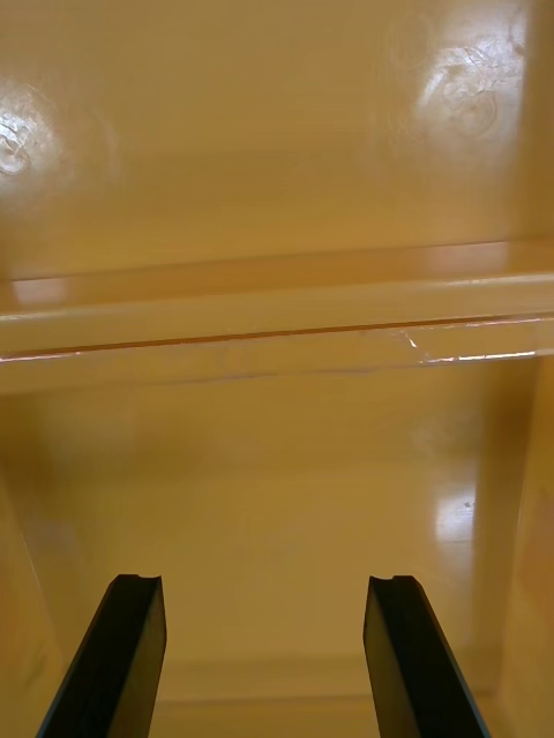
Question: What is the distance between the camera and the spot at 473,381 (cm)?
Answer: 24.3 centimetres

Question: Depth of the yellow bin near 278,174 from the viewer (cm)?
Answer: 20.8 centimetres

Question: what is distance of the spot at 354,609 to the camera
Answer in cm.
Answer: 29.6 centimetres

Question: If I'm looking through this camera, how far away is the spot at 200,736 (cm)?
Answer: 31.8 centimetres

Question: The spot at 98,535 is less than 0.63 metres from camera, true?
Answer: Yes

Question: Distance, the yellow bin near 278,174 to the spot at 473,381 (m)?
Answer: 0.146 metres

